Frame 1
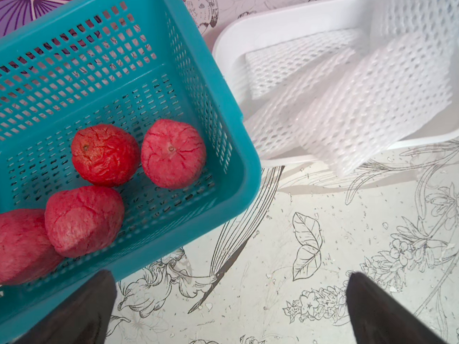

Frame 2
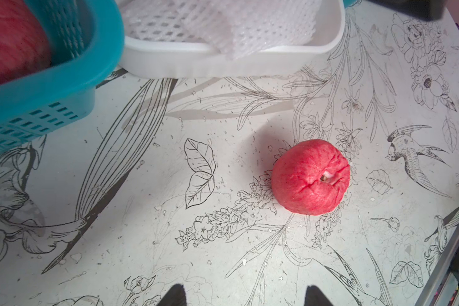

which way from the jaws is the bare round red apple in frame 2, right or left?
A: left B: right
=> B
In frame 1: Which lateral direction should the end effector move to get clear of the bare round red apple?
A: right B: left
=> A
